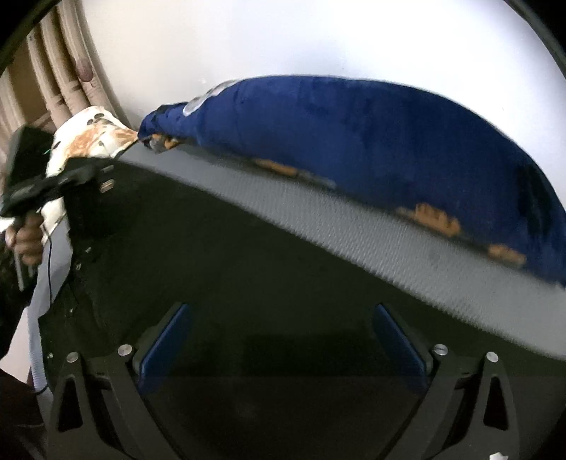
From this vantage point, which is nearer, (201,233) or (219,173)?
(201,233)

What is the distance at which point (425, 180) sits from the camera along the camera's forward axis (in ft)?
0.484

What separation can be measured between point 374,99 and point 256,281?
189mm

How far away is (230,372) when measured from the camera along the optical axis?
140 millimetres

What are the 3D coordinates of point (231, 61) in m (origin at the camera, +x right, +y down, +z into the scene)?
(-0.081, -0.289, 0.259)

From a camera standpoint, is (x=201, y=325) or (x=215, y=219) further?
(x=215, y=219)

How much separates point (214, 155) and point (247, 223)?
168 mm

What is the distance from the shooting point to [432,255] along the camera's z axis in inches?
6.64

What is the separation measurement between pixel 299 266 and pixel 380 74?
229 mm

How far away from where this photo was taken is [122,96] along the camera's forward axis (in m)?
0.524

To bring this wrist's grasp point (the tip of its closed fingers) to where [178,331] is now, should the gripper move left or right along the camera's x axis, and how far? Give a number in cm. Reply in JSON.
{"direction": "left", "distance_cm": 5.5}

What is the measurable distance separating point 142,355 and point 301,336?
0.116 meters

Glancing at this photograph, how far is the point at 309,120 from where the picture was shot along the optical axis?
0.179 metres

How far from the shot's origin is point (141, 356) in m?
0.061

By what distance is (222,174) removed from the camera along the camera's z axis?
0.930 feet

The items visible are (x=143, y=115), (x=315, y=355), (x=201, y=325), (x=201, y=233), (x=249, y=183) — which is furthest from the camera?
(x=143, y=115)

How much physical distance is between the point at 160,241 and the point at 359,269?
0.690ft

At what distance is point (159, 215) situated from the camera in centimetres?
24.8

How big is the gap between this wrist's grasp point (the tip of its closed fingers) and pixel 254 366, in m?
0.062

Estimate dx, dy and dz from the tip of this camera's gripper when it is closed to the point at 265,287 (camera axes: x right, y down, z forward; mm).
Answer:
(-14, 3, 50)

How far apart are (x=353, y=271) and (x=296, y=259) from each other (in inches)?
2.00

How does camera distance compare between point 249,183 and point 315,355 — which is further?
point 249,183

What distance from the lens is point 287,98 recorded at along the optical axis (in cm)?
18.2

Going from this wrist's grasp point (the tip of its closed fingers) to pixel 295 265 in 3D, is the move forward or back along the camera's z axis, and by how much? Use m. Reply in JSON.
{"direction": "forward", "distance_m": 0.059}

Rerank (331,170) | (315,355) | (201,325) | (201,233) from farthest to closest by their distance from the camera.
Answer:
(201,233) > (331,170) > (201,325) > (315,355)

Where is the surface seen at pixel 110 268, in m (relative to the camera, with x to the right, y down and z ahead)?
(-0.213, 0.035, 0.208)

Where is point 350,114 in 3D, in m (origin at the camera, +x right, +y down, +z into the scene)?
(0.059, -0.107, 0.159)
